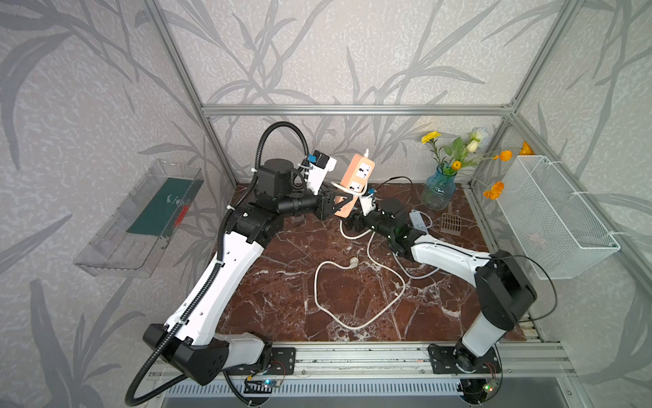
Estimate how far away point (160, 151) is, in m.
0.790
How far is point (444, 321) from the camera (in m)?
0.832
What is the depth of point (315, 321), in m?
0.827
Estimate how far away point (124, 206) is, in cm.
64.9
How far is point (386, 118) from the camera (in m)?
1.016
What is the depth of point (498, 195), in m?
0.874
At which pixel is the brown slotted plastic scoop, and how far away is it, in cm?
(451, 223), 105.1 cm
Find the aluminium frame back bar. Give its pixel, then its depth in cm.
(311, 110), 137.5 cm
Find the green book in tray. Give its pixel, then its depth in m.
(162, 215), 0.681 m
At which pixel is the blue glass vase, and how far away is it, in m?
(438, 191), 1.048 m
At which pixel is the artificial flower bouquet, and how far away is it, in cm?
(452, 159), 102.5 cm
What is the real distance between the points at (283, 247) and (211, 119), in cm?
58.6
